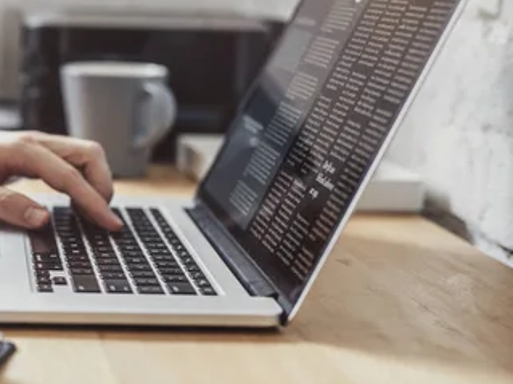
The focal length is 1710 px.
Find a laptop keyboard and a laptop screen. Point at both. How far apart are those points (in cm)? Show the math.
Laptop keyboard: at (114, 256), depth ≈ 105.0 cm
Laptop screen: at (333, 97), depth ≈ 105.4 cm
Offset across the image ≈ 16.7 cm
Depth offset = 105.4 - 105.0 = 0.4 cm
Total distance = √(offset across the image² + depth offset²) = √(16.7² + 0.4²) = 16.7 cm
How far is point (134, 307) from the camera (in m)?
0.96
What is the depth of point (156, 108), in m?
1.33
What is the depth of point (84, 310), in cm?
95.2
